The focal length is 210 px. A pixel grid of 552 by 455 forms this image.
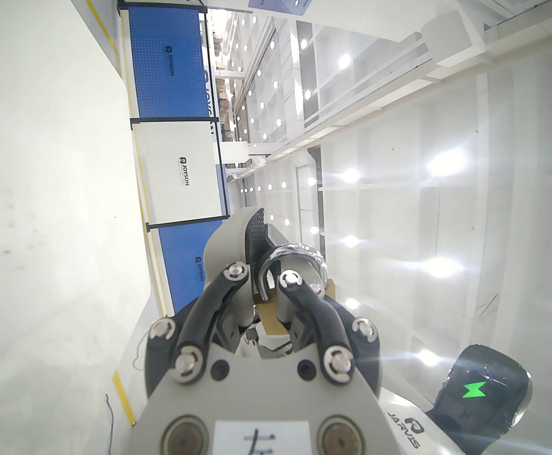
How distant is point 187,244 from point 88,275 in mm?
2111

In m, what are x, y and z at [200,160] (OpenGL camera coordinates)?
(-0.728, 0.724, -2.202)

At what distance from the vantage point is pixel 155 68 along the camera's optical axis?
1.902 m

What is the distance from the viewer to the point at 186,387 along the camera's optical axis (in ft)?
0.228

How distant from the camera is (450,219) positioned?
2.859m

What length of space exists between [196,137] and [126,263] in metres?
2.011

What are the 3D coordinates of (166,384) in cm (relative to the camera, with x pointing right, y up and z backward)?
(-3.6, -5.6, -7.0)

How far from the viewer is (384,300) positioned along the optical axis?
435.4 cm

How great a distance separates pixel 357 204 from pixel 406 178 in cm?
125.6

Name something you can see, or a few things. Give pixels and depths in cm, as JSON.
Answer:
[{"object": "silver shackle", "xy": [297, 251], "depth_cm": 14.3}]

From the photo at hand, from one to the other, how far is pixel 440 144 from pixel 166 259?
13.035ft

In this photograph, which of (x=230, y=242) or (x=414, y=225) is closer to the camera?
(x=230, y=242)

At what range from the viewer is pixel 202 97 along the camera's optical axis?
82.75 inches

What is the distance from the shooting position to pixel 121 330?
15.39 inches

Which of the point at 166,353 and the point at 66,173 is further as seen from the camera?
the point at 66,173

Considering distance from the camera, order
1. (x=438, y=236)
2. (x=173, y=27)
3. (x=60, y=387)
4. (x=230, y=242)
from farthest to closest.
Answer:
(x=438, y=236) > (x=173, y=27) > (x=60, y=387) > (x=230, y=242)

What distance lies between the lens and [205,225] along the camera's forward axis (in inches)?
92.53

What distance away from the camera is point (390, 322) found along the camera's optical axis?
167.63 inches
